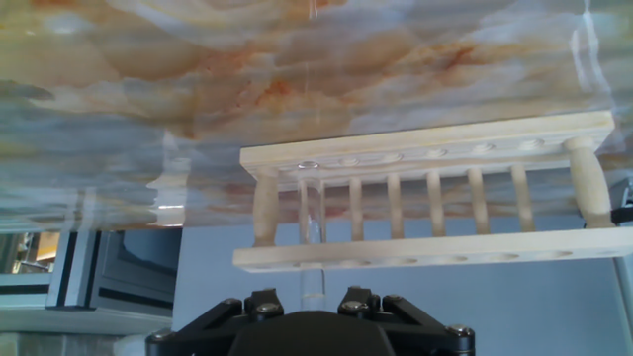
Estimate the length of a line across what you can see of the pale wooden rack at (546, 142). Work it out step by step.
Real size ≈ 21.3 cm
Edge pixels: (255, 206), (606, 184)
Apparent size = sqrt((606 - 255)^2 + (206 - 184)^2) = 352 px
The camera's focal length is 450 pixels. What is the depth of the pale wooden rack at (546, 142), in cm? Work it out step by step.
Distance = focal length * real size / apparent size = 450 * 21.3 / 352 = 27.2 cm
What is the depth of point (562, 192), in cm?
40.3
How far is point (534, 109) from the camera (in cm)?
26.3
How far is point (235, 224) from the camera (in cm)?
49.7
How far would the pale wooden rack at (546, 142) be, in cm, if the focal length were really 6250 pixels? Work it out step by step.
Distance = focal length * real size / apparent size = 6250 * 21.3 / 352 = 378.2 cm
